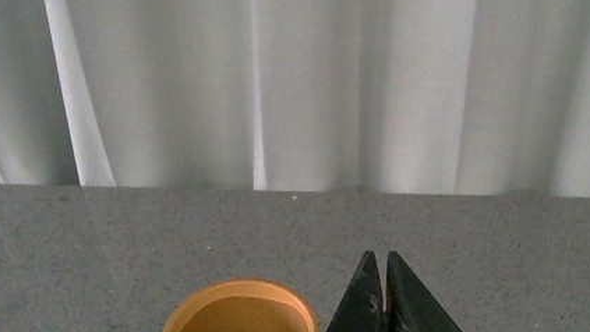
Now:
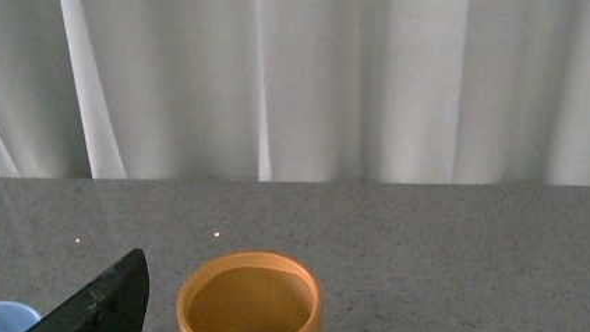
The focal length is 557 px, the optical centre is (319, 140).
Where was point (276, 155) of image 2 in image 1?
[272, 162]
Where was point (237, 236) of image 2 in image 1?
[230, 249]
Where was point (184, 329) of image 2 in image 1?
out of view
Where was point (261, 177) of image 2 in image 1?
[256, 186]
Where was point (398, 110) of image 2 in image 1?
[399, 118]
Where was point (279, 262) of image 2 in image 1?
[273, 292]
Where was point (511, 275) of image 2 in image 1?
[516, 294]
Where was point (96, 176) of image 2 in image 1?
[84, 183]
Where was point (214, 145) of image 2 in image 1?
[207, 152]
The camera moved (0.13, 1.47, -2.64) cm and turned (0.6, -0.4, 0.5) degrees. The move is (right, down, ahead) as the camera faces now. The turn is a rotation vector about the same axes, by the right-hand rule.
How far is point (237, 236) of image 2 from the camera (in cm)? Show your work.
Same point in image 1: (230, 249)
Lens distortion: small
With the camera's turn undone = (230, 249) rotated by (-0.6, 0.4, -0.5) degrees = (235, 256)
Parallax in y = 256 - 236 = 20 px
Pixels from centre = 256 - 140 = 116 px
Depth = (focal length * move down - pixels from centre * move ahead) / parallax = (557 * 1.47 - 116 * (-2.64)) / 20 = (818.79 - (-306.24)) / 20 = 1125.03 / 20 = 56.3 cm
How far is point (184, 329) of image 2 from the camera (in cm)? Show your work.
Same point in image 1: out of view, so can't triangulate
Estimated depth: about 29.5 cm
